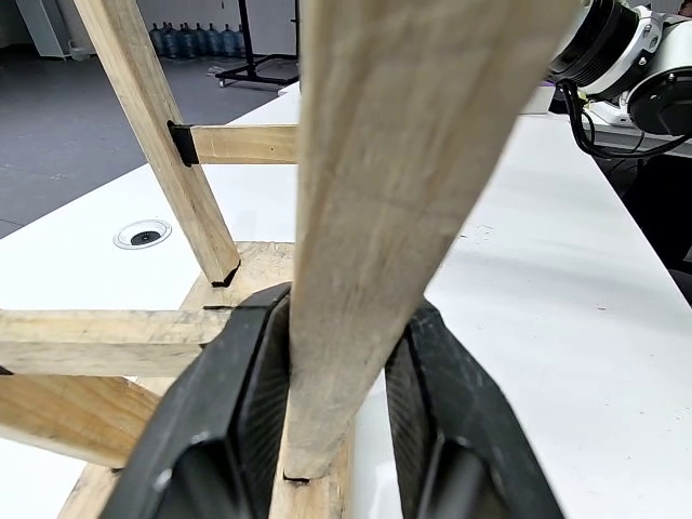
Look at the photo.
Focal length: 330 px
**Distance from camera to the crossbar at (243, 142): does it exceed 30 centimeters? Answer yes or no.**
no

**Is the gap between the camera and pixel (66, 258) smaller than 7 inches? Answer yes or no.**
no

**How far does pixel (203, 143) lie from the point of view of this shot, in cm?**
21.4 centimeters

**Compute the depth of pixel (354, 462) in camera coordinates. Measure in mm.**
193 millimeters

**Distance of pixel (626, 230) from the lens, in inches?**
16.1 inches

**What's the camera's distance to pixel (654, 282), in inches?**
13.1 inches

